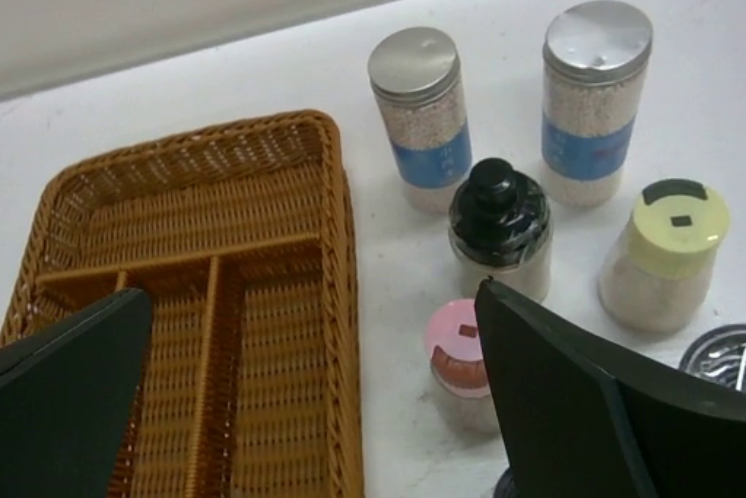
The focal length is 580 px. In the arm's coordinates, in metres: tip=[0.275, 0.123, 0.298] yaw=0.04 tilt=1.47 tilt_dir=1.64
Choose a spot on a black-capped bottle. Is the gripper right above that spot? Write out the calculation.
Black-capped bottle: at (500, 212)
Spot straight below the gripper: (455, 482)
Offset right in the picture ≈ 0.057 m
Offset up in the picture ≈ 0.122 m
Picture right, in the arm's axes = (cos(yaw), sin(yaw)) = (cos(0.04), sin(0.04)) = (0.999, 0.040)
Picture up, in the arm's axes = (-sin(yaw), cos(yaw)) = (-0.040, 0.999)
Move = offset right × picture right + offset up × picture up = 0.057 × (0.999, 0.040) + 0.122 × (-0.040, 0.999) = (0.052, 0.124) m
New position = tip + move = (0.275, 0.123) + (0.052, 0.124) = (0.327, 0.247) m
Length of the move = √(0.052² + 0.124²) = 0.134 m
Lined up (within 0.02 m)? 0.134 ≥ 0.02, so no
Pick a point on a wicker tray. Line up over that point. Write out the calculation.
Wicker tray: at (225, 219)
Spot straight below the gripper: (455, 482)
Offset right in the picture ≈ -0.176 m
Offset up in the picture ≈ 0.229 m
Picture right, in the arm's axes = (cos(yaw), sin(yaw)) = (cos(0.04), sin(0.04)) = (0.999, 0.040)
Picture up, in the arm's axes = (-sin(yaw), cos(yaw)) = (-0.040, 0.999)
Move = offset right × picture right + offset up × picture up = -0.176 × (0.999, 0.040) + 0.229 × (-0.040, 0.999) = (-0.185, 0.222) m
New position = tip + move = (0.275, 0.123) + (-0.185, 0.222) = (0.090, 0.345) m
Length of the move = √((-0.185)² + 0.222²) = 0.289 m
Lined up already (within 0.02 m)? 0.289 ≥ 0.02, so no
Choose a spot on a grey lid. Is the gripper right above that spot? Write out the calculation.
Grey lid: at (597, 43)
Spot straight below the gripper: (455, 482)
Offset right in the picture ≈ 0.128 m
Offset up in the picture ≈ 0.202 m
Picture right, in the arm's axes = (cos(yaw), sin(yaw)) = (cos(0.04), sin(0.04)) = (0.999, 0.040)
Picture up, in the arm's axes = (-sin(yaw), cos(yaw)) = (-0.040, 0.999)
Move = offset right × picture right + offset up × picture up = 0.128 × (0.999, 0.040) + 0.202 × (-0.040, 0.999) = (0.120, 0.207) m
New position = tip + move = (0.275, 0.123) + (0.120, 0.207) = (0.395, 0.330) m
Length of the move = √(0.120² + 0.207²) = 0.239 m
Lined up (within 0.02 m)? 0.239 ≥ 0.02, so no
